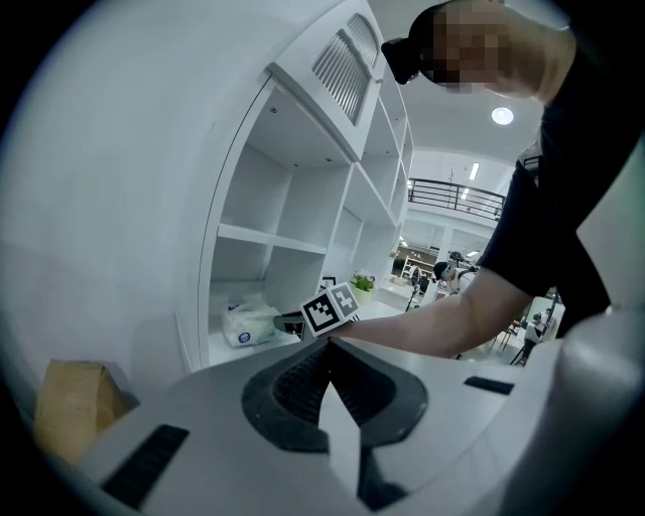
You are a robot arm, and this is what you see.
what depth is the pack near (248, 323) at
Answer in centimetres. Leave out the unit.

28.5

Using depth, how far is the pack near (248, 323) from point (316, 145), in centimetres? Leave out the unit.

42.5

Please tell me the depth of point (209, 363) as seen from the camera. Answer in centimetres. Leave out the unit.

20.1

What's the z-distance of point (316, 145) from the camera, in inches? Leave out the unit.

12.1

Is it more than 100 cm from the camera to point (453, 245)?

Yes

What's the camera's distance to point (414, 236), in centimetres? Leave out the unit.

445.7

